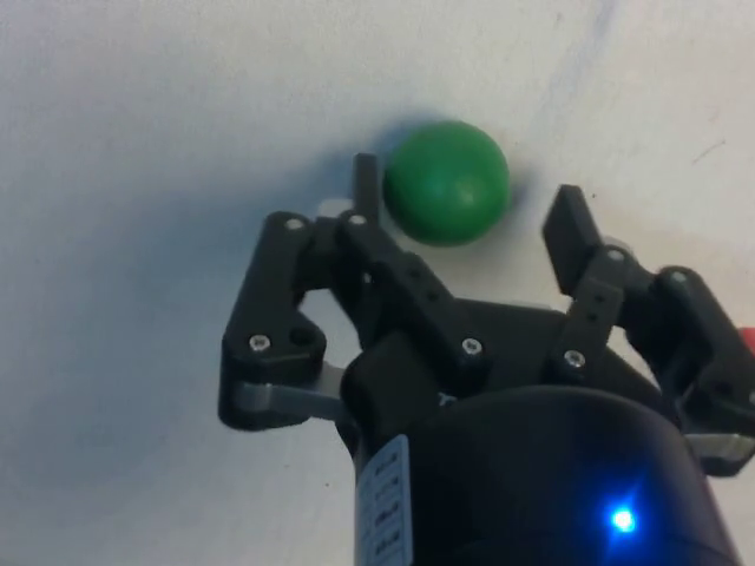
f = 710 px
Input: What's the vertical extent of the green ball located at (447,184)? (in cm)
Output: 4.4 cm
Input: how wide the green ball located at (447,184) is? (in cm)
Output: 4.2 cm
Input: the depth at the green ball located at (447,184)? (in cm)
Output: 22.9 cm
